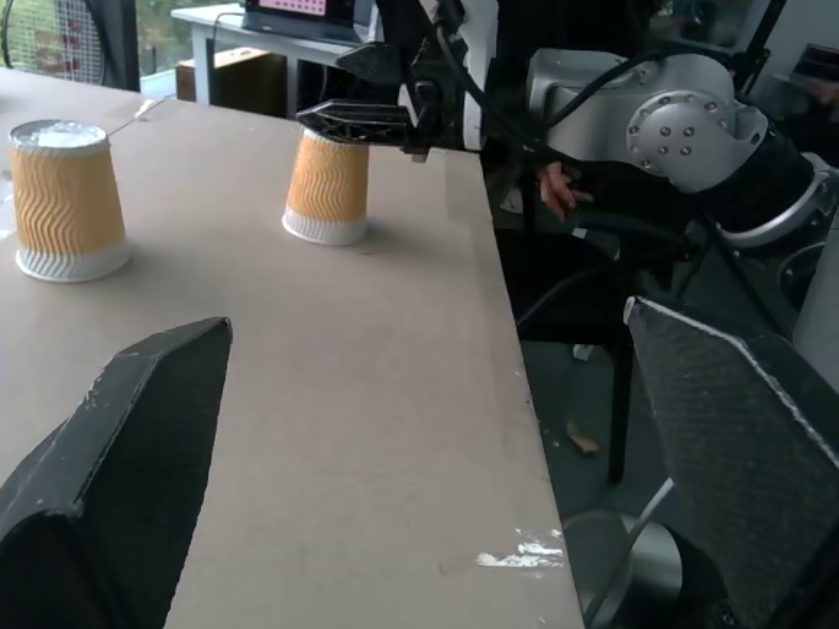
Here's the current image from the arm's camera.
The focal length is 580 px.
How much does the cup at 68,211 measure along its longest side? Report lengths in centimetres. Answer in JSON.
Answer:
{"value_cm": 9.9}
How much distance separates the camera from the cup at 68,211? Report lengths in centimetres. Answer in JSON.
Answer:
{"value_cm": 33.6}
